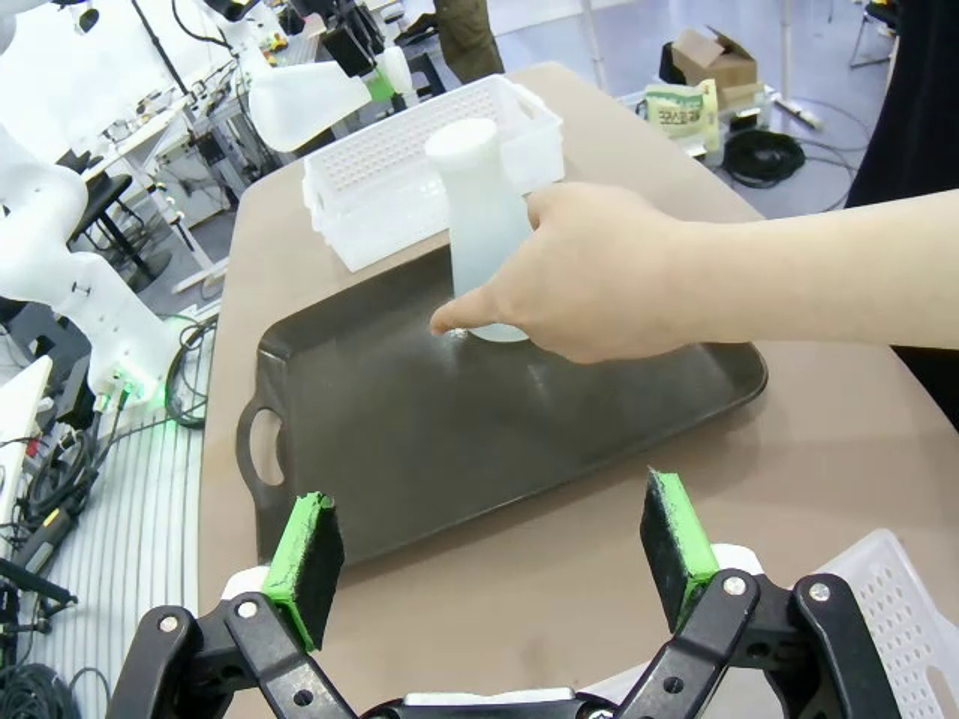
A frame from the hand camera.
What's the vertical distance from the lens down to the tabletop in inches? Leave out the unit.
13.2
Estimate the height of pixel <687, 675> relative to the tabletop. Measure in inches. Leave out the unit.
9.6
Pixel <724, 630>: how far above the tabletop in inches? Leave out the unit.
9.4
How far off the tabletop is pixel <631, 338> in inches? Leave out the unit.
5.3
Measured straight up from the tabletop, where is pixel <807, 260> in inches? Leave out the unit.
7.0
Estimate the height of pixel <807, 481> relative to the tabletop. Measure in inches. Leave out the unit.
0.0
